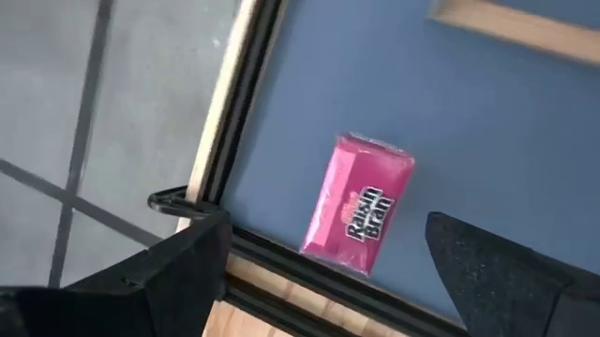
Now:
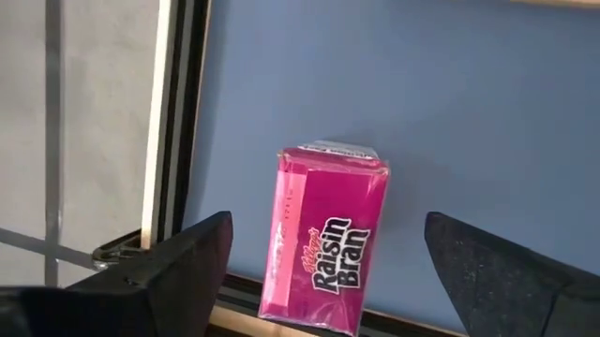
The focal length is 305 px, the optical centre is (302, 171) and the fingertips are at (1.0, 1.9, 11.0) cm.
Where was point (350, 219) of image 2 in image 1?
[382, 189]
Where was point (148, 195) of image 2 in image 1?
[203, 158]
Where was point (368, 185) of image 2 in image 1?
[398, 169]
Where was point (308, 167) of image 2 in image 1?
[358, 149]
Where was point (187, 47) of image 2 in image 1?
[260, 39]
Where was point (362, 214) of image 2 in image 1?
[390, 189]
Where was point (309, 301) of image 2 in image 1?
[341, 244]
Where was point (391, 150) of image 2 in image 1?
[412, 152]
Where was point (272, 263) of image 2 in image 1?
[318, 213]
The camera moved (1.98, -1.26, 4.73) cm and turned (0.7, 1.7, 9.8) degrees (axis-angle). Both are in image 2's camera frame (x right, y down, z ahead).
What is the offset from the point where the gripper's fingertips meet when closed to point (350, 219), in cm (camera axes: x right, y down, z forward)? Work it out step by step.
Same point in image 1: (382, 189)
Lens distortion: small
Without the rotation = (382, 189) rotated by (-0.7, -1.7, -9.8) degrees = (375, 180)
Parallax in y = 180 - 219 = -39 px
Pixels from centre = 180 - 171 = 9 px
Depth = (focal length * move down - pixels from centre * move ahead) / parallax = (305 * (-1.26) - 9 * 4.73) / (-39) = (-384.3 - 42.57) / (-39) = -426.87 / (-39) = 10.9 cm
Right of the camera = (x - centre x) * depth / focal length = (350 - 302) * 10.9 / 305 = 1.7 cm
Down from the camera = (y - centre y) * depth / focal length = (219 - 171) * 10.9 / 305 = 1.7 cm
Offset = (right, down, depth) - fingertips = (1.7, 1.7, 10.9) - (1.0, 1.9, 11.0) = (0.7, -0.2, -0.1) cm
If I closed now, would that point be between the fingertips? yes
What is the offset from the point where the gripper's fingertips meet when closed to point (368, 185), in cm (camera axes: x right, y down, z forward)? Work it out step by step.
Same point in image 1: (398, 169)
Lens distortion: small
Without the rotation = (398, 169) rotated by (-0.7, -1.7, -9.8) degrees = (387, 157)
Parallax in y = 157 - 185 = -28 px
Pixels from centre = 157 - 171 = -14 px
Depth = (focal length * move down - pixels from centre * move ahead) / parallax = (305 * (-1.26) - (-14) * 4.73) / (-28) = (-384.3 - (-66.22)) / (-28) = -318.08 / (-28) = 11.4 cm
Right of the camera = (x - centre x) * depth / focal length = (368 - 302) * 11.4 / 305 = 2.5 cm
Down from the camera = (y - centre y) * depth / focal length = (185 - 171) * 11.4 / 305 = 0.5 cm
Offset = (right, down, depth) - fingertips = (2.5, 0.5, 11.4) - (1.0, 1.9, 11.0) = (1.5, -1.4, 0.4) cm
If I closed now, would that point be between the fingertips? maybe
